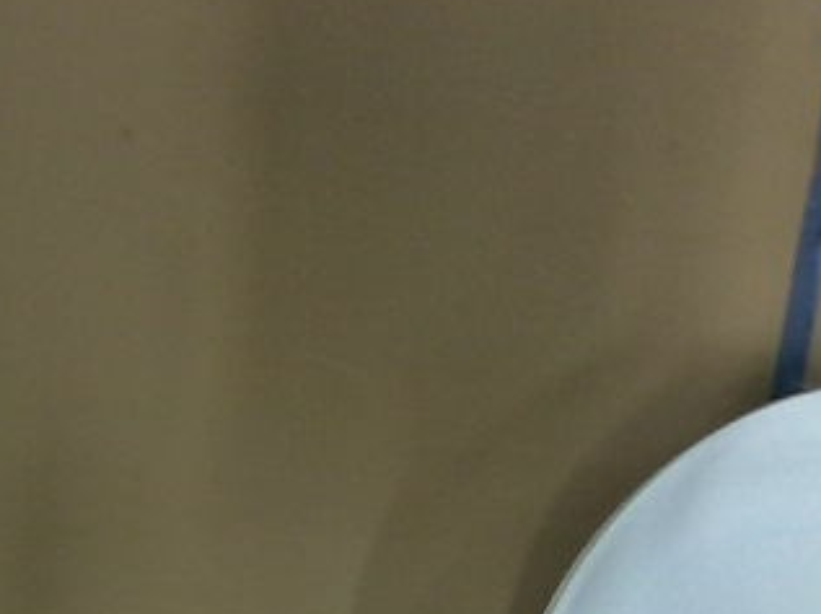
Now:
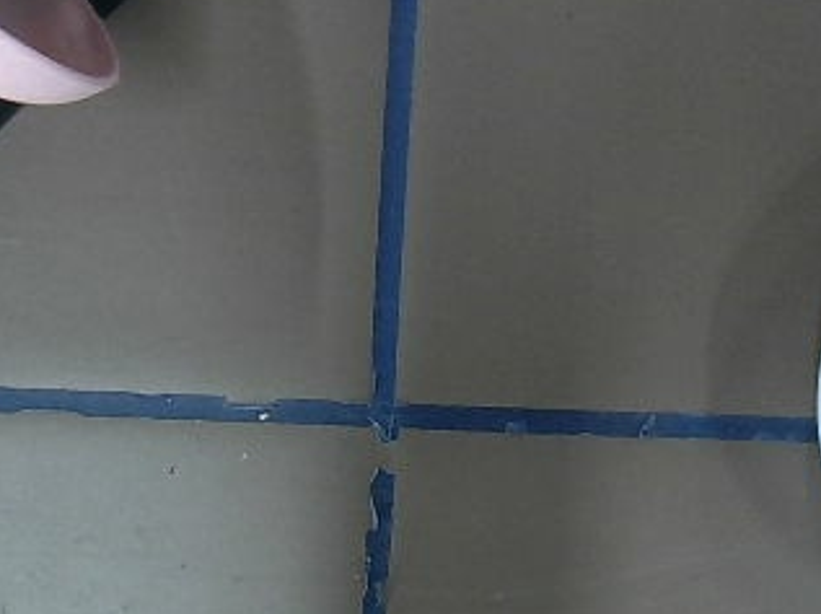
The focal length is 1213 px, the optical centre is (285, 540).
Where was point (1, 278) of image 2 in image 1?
out of view
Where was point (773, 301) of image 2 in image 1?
[442, 610]
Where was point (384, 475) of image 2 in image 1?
out of view
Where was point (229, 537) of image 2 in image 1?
out of view
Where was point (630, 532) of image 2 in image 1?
out of view
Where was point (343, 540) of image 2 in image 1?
out of view
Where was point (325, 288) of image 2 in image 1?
out of view
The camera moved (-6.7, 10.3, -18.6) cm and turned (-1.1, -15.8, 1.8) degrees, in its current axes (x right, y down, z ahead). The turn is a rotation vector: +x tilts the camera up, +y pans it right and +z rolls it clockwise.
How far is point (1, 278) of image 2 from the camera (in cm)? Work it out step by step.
Match in image 1: out of view, so can't triangulate
Depth ≈ 46.4 cm
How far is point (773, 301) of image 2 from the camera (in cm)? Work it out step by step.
Match in image 1: (442, 610)
Lens distortion: small
With the camera's turn undone = (442, 610) rotated by (1.1, 15.8, -1.8) degrees = (806, 580)
Shift in y = 580 - 301 = 279 px
Pixels from centre = 580 - 540 = 40 px
Depth = (focal length · move down - pixels from centre · move ahead) / shift = (1213 · 10.3 - 40 · (-18.6)) / 279 = (12493.9 - (-744)) / 279 = 13237.9 / 279 = 47.4 cm
